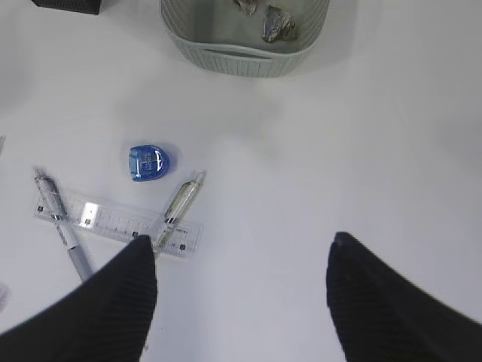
lateral correction for the basket at 216,37 (cm; use signs: + is left):
+1.9
lateral correction for the ruler at 108,219 (cm; positive means left):
+13.3
approach-axis distance from the gripper tips to the ruler at 108,219 (cm):
23.5
the blue sharpener at 147,160 offset left or right of the gripper (cm; count left as positive):
+9.0
the basket at 216,37 vertical offset from gripper line, gripper frame (cm; positive means down):
-3.3
